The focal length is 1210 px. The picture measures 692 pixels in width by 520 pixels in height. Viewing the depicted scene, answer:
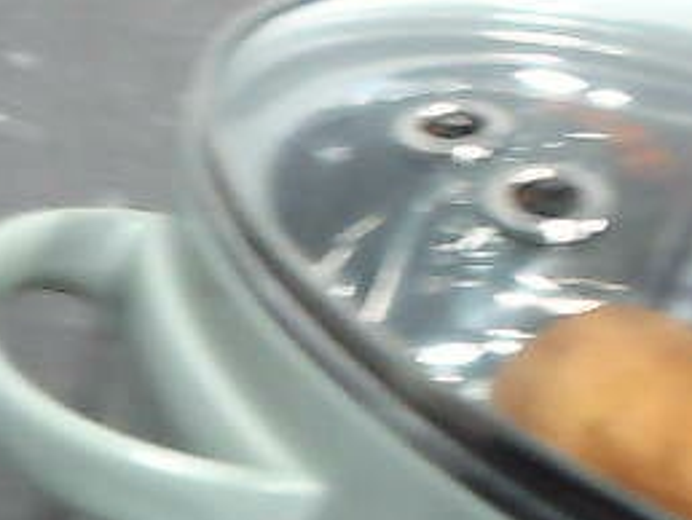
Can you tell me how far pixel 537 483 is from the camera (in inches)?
5.63

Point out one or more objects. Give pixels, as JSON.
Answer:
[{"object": "glass lid", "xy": [580, 255]}]

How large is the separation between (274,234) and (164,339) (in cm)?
2.2

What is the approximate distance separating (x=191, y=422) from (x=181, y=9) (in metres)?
0.538

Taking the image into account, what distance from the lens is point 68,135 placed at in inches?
19.88

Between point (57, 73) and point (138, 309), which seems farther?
point (57, 73)

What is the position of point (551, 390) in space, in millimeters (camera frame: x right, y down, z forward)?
(40, 26, 240)

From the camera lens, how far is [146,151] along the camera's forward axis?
0.509m

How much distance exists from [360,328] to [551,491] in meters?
0.032

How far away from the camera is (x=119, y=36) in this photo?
24.25 inches

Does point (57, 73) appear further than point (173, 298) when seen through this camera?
Yes

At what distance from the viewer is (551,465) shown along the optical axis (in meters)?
0.142

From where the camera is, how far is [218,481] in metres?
0.153

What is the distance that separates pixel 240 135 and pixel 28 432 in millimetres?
88

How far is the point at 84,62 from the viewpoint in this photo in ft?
1.895

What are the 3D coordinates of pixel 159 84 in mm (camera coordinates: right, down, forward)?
(-88, -82, 576)

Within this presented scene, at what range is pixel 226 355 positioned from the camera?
0.169 metres
